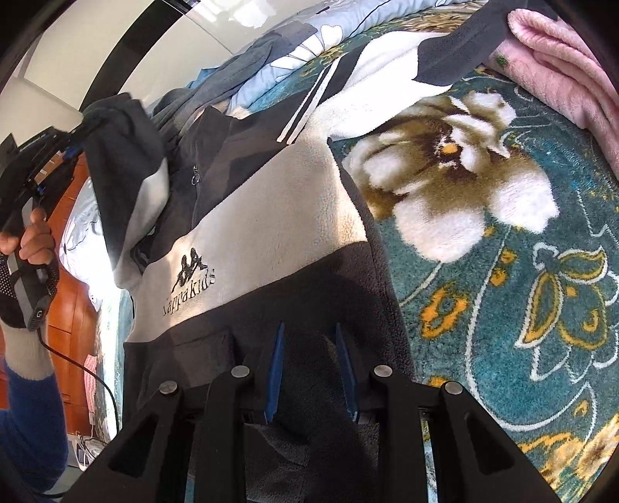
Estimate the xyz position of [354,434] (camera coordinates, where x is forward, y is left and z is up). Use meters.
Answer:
(0.093, -0.023, -0.082)

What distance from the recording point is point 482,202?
0.330 feet

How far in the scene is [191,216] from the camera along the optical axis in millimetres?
296

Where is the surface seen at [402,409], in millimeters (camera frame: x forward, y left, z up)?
(58, -28, -43)

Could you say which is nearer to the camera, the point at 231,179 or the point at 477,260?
the point at 477,260

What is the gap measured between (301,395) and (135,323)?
1.041 ft

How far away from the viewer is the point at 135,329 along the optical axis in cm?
27.9

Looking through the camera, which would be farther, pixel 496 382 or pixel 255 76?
pixel 255 76

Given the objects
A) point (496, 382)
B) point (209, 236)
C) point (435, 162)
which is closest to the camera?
point (496, 382)

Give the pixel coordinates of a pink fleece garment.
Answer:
(560, 69)

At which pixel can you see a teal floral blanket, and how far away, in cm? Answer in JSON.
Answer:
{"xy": [503, 293], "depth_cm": 8.4}

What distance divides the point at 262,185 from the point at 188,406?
181 millimetres

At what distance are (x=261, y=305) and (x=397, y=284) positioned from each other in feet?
0.280

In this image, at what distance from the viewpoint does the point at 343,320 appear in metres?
0.116

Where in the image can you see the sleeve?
[128, 163]

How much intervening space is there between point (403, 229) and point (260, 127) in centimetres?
23.0

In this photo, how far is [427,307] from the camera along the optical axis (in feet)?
0.347

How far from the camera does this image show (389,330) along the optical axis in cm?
10.4

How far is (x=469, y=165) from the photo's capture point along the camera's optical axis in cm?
11.0

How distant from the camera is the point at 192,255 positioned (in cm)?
24.8
